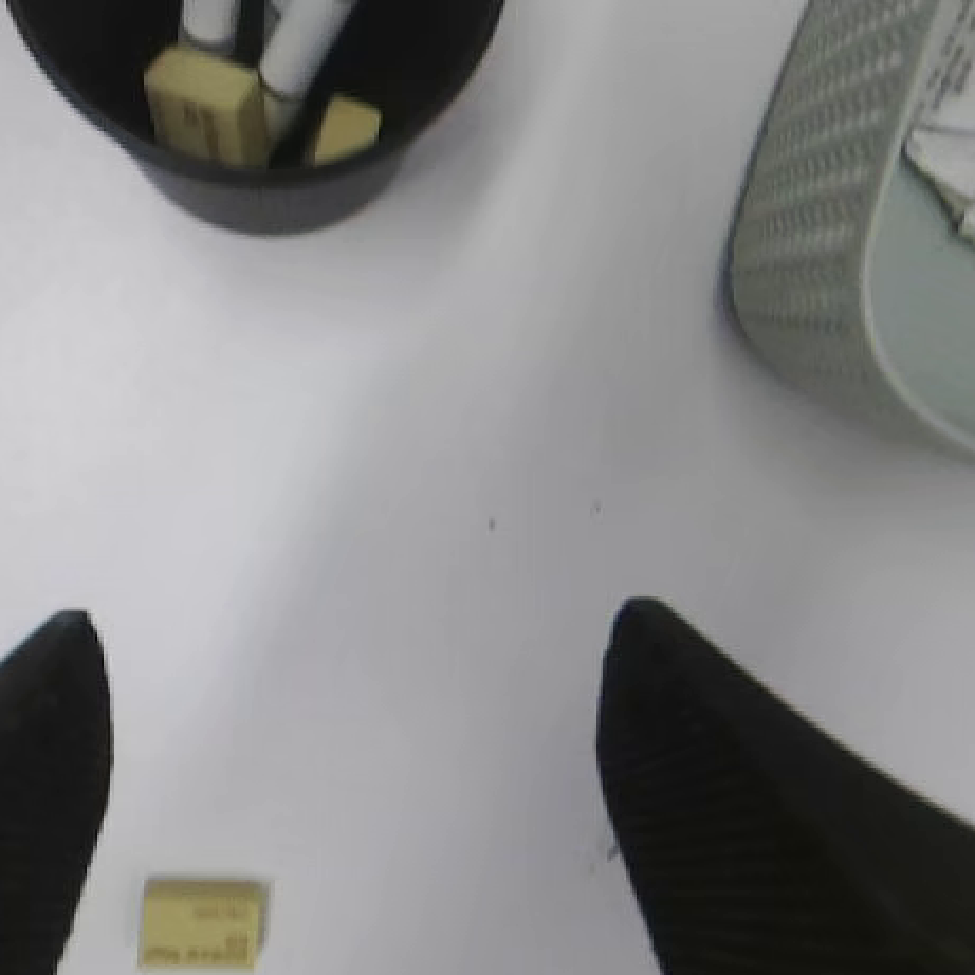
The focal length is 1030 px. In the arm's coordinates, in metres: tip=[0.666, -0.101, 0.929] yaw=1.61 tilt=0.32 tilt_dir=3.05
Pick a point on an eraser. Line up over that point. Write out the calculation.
Eraser: pixel (206, 100)
Spot straight below the gripper: (326, 498)
Error right in the picture ~ -0.025 m
Error up in the picture ~ 0.087 m
Picture right, in the arm's axes = (cos(yaw), sin(yaw)) = (cos(1.61), sin(1.61)) = (-0.039, 0.999)
Picture up, in the arm's axes = (-sin(yaw), cos(yaw)) = (-0.999, -0.039)
Move = error right * picture right + error up * picture up = -0.025 * (-0.039, 0.999) + 0.087 * (-0.999, -0.039) = (-0.086, -0.028) m
Goal = tip + move = (0.666, -0.101) + (-0.086, -0.028) = (0.580, -0.129) m
Length of the move = sqrt((-0.086)**2 + (-0.028)**2) = 0.090 m
Lined up before the move (within 0.02 m)? 0.090 >= 0.02, so no
